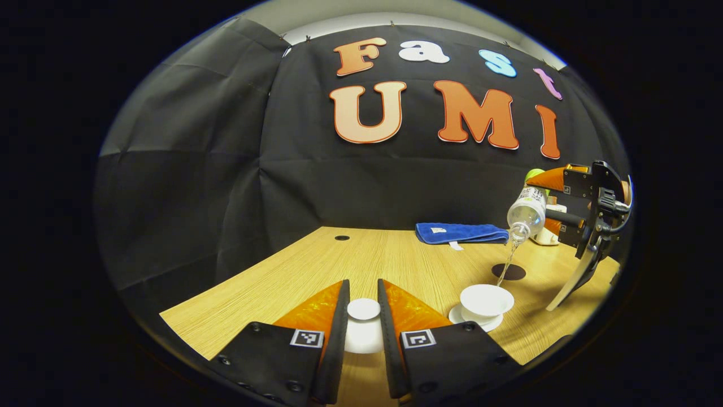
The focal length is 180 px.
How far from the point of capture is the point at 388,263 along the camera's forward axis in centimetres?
44.1

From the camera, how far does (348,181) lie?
717 mm

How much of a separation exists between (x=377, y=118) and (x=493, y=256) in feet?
2.268

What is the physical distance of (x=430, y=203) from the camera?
66.9 centimetres

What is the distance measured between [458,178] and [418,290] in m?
0.510

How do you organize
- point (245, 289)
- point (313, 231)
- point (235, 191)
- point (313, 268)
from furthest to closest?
point (313, 231) > point (235, 191) > point (313, 268) > point (245, 289)

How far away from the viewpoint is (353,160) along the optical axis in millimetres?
691

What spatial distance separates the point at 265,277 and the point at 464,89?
0.972 meters

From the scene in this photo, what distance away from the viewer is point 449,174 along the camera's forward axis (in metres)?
0.624

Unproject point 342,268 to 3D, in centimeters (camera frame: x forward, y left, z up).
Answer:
(39.9, 4.6, -16.4)

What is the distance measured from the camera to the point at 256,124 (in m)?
0.551

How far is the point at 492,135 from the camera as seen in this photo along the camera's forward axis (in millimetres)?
523

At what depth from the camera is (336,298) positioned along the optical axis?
0.365 feet

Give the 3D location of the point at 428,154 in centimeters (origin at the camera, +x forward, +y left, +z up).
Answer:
(62.4, -25.4, 22.5)

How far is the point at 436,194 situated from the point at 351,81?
665mm

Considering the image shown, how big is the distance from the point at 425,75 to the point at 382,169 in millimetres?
528

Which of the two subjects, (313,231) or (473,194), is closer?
(473,194)

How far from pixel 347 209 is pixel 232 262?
50.9cm

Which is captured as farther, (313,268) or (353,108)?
(353,108)

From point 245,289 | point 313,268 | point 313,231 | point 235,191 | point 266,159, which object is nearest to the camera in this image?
point 245,289

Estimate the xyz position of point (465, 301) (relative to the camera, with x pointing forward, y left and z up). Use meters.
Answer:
(0.182, -0.138, -0.143)

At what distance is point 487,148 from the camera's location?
548 millimetres

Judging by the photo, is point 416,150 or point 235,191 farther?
point 416,150
